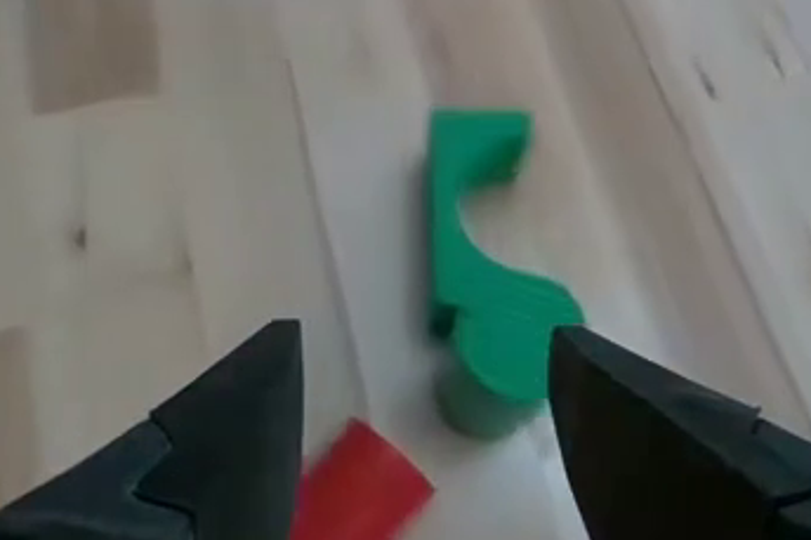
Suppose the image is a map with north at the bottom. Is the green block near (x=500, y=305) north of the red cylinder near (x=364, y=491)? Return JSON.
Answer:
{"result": "no"}
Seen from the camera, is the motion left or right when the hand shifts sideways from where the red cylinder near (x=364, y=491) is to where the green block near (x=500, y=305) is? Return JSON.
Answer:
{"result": "right"}
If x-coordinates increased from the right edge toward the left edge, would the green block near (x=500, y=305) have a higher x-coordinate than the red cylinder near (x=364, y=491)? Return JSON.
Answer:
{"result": "no"}
